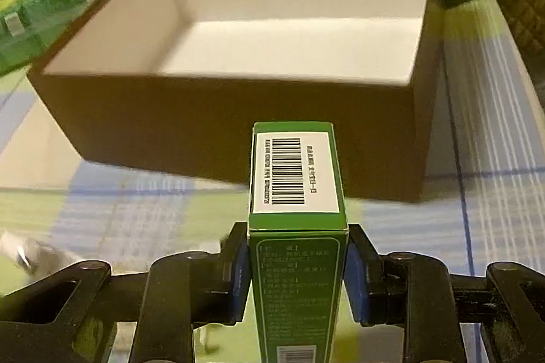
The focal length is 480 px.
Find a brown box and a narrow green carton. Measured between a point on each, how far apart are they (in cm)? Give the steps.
Brown box: pixel (219, 36), depth ≈ 57.7 cm
Narrow green carton: pixel (296, 193), depth ≈ 11.1 cm
Difference in the image plane ≈ 15.5 cm
Depth difference = 57.7 - 11.1 = 46.6 cm
Total distance = sqrt(difference in the image plane^2 + depth difference^2) = sqrt(15.5^2 + 46.6^2) = 49.1 cm
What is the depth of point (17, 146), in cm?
51.6
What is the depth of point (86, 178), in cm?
44.9
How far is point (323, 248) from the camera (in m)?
0.105
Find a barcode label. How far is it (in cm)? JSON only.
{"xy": [299, 353], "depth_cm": 13.4}
